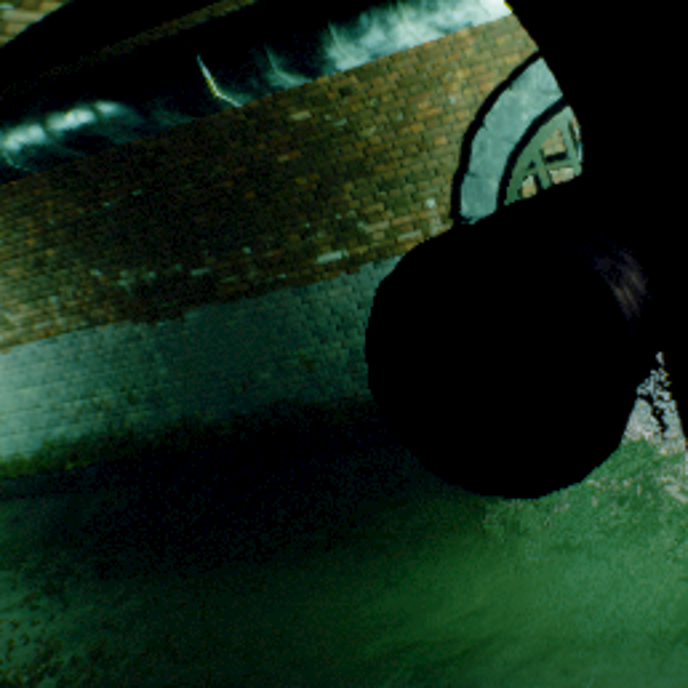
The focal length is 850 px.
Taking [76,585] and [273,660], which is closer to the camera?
[273,660]

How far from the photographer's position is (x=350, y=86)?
7727 mm

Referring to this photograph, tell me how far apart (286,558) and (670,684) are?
4408 mm

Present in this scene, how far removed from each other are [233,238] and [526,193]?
3.28 meters

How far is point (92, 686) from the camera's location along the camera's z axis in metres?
6.60

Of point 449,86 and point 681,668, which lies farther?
point 449,86

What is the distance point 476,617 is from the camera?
19.8 ft

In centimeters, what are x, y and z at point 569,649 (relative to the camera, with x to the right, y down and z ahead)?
(135, 178, 506)

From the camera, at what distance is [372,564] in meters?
7.48

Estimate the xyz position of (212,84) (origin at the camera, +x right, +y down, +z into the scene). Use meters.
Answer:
(-0.89, -1.81, 5.94)

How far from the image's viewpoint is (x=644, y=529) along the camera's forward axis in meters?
6.46

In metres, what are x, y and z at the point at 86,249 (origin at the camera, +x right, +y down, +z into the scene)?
(-2.87, -1.12, 10.17)

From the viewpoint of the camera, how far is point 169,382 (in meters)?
10.3

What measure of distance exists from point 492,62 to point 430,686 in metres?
4.95

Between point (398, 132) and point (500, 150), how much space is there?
42.2 inches

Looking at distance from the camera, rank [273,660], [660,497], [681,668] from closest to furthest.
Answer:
[681,668]
[273,660]
[660,497]

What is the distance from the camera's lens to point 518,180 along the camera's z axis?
7114mm

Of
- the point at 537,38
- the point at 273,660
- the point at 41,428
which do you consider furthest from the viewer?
the point at 41,428

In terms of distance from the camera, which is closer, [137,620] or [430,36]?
[430,36]

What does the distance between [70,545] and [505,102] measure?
6.81m

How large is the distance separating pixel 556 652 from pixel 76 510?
7255 millimetres

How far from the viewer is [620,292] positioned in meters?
1.85

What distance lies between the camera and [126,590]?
8707 mm
